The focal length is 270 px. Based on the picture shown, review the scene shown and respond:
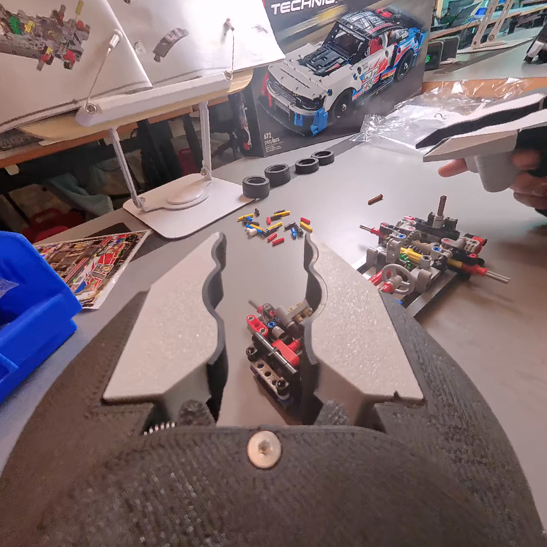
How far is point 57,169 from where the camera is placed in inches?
53.69

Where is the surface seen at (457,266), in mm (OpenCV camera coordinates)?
(155, -7, 236)

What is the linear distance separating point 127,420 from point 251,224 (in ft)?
1.07

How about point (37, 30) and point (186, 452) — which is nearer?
point (186, 452)

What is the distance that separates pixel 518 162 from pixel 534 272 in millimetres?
94

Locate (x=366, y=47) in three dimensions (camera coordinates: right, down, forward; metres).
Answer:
(0.180, -0.441, 0.519)

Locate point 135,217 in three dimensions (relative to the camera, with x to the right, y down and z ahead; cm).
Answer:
(-23.1, -9.5, 44.9)

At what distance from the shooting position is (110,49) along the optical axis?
28.5 centimetres

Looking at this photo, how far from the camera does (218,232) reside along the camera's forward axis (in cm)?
12.9

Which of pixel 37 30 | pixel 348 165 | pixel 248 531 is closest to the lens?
pixel 248 531

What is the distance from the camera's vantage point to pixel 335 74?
1.741 feet

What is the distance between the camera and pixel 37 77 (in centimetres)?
26.4

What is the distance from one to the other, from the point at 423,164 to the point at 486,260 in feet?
0.79

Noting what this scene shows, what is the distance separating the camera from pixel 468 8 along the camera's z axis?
8.868ft

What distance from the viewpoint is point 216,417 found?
0.606ft

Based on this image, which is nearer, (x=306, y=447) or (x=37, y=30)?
(x=306, y=447)

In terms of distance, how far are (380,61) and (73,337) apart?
697mm

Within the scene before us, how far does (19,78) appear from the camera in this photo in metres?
0.26

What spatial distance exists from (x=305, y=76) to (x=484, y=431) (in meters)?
0.62

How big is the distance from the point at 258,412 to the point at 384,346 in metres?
0.14

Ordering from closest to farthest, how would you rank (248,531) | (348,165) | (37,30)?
1. (248,531)
2. (37,30)
3. (348,165)

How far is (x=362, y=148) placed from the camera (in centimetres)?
53.4
